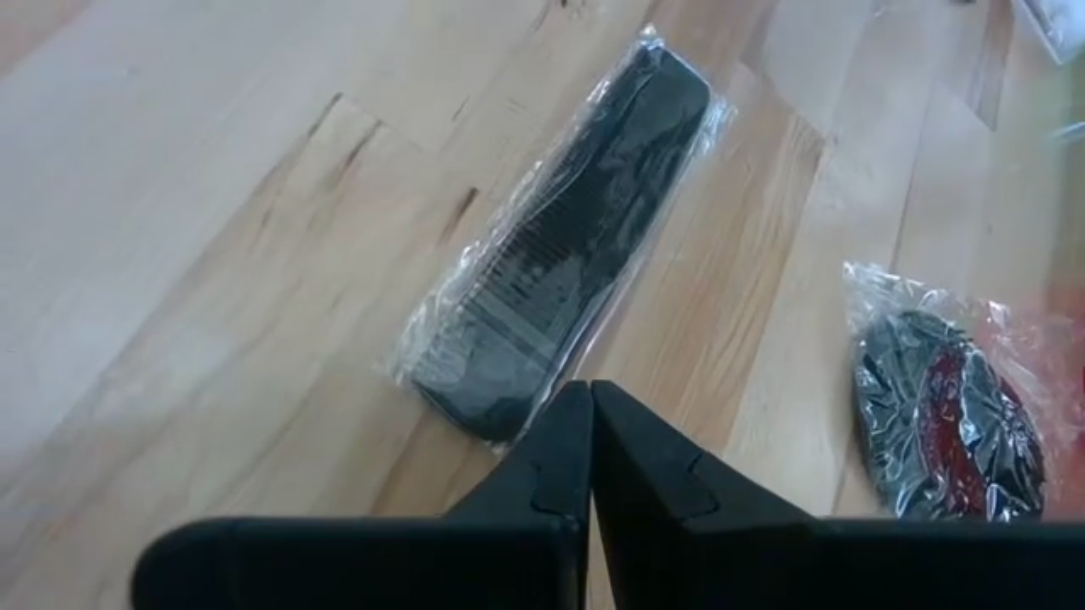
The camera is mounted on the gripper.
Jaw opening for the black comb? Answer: Approx. 30 mm.
